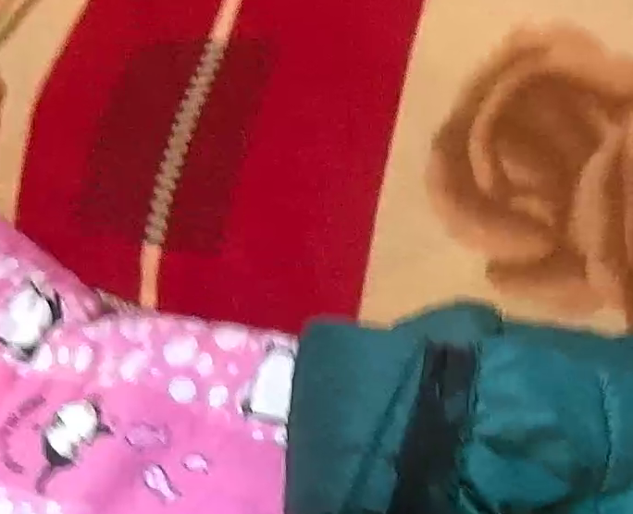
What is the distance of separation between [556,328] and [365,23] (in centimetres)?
20.7

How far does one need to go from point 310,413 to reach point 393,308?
0.353ft

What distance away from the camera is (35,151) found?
0.383 m

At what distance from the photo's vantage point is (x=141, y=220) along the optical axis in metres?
0.352

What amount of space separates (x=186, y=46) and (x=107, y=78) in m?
0.061

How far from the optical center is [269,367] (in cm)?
28.6

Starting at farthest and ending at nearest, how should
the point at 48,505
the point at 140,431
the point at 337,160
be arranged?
1. the point at 337,160
2. the point at 140,431
3. the point at 48,505

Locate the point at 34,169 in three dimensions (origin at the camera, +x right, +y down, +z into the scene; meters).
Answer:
(-0.207, -0.074, 0.382)

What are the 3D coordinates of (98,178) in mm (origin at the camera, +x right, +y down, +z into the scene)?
(-147, -58, 364)

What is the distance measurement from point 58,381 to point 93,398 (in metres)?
0.033

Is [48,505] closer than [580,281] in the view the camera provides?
Yes

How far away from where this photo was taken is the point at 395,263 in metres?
0.301

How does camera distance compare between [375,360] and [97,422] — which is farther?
[97,422]

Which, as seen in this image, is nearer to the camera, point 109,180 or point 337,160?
point 337,160

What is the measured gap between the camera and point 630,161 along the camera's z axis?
26.5 cm

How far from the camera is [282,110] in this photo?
33.4 centimetres

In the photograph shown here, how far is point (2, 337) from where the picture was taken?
308 millimetres

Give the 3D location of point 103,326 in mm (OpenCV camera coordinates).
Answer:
(-124, 34, 313)

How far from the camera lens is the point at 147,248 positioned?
349mm

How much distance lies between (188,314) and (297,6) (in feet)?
0.658

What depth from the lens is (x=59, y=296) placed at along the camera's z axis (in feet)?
1.107

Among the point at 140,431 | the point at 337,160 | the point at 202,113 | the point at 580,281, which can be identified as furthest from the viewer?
the point at 202,113

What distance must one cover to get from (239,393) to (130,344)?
74mm
